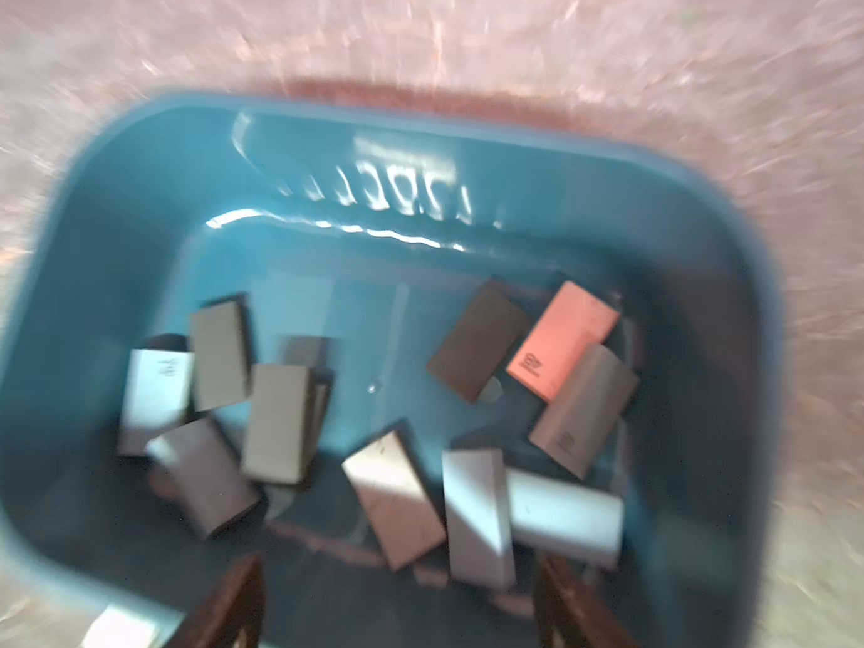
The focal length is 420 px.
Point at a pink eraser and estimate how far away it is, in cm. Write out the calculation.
Position in the image: (575, 324)
Endpoints: (530, 390), (594, 296)
Size in pixels = √((594 − 530)² + (390 − 296)²) = 114 px
Real size ≈ 4.5 cm
Depth = focal length × real size ÷ size in pixels = 420 × 4.5 ÷ 114 = 16.6 cm
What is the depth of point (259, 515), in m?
0.187
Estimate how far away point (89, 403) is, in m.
0.180
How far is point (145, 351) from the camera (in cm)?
19.5
